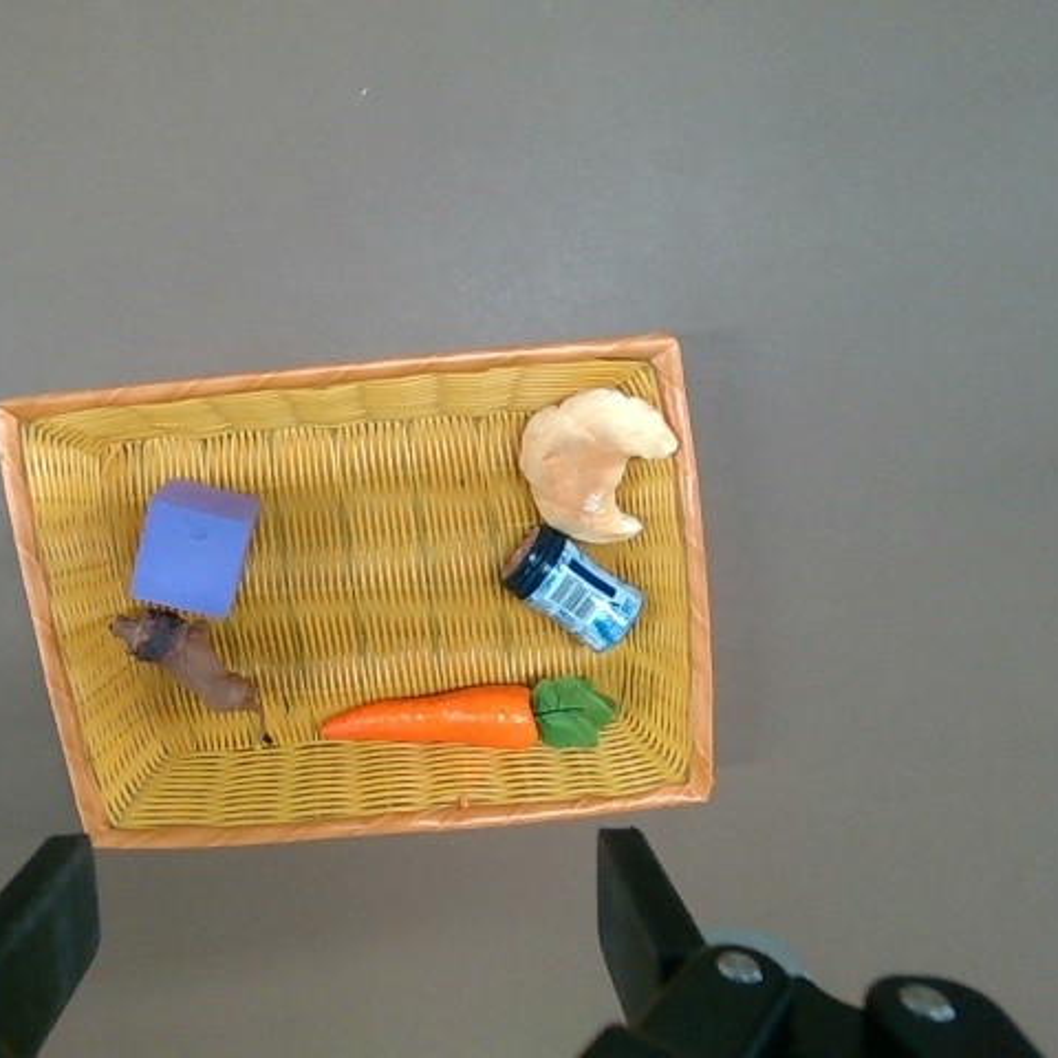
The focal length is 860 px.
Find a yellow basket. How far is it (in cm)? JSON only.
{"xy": [380, 463], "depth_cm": 54.8}
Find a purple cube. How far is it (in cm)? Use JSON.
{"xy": [197, 530], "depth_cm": 49.4}
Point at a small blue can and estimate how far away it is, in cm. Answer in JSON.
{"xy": [549, 574], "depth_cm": 51.7}
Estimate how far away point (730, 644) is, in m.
0.57
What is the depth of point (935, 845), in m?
0.59
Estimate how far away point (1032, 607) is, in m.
0.56
